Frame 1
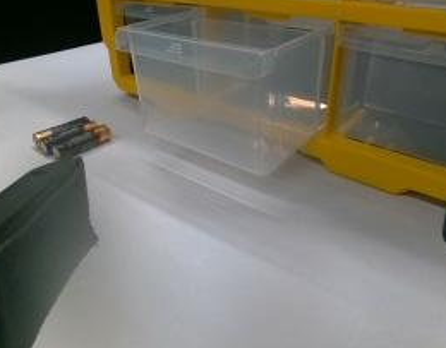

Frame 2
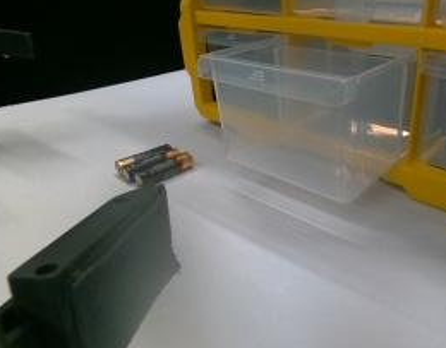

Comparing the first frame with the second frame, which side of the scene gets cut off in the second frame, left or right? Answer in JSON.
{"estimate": "right"}
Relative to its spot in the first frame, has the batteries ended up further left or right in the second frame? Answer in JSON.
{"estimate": "right"}
